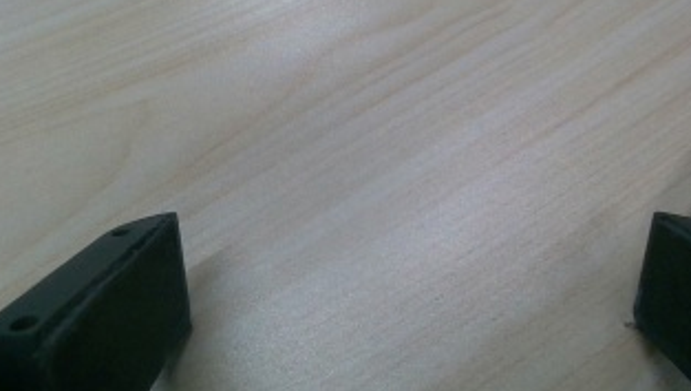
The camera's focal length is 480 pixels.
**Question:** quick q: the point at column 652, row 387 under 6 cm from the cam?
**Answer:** no

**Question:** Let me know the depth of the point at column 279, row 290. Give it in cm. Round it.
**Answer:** 10 cm

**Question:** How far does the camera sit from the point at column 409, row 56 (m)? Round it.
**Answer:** 0.13 m

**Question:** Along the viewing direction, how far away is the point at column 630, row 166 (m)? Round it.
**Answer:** 0.11 m

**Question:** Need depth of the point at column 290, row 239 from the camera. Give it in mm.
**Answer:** 108 mm

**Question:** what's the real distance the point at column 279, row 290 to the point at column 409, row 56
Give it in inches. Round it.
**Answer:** 3 in

